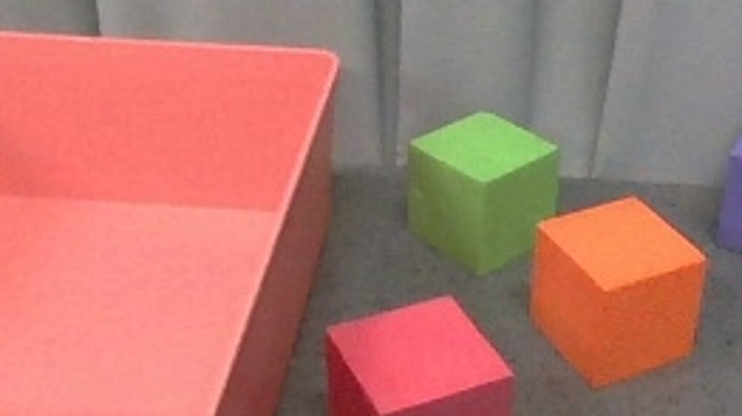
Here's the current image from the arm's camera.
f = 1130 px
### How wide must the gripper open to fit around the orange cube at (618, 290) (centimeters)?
~9.2 cm.

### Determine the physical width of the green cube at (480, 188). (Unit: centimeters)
~8.2 cm.

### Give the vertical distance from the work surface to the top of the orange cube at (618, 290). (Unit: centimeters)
~6.1 cm.

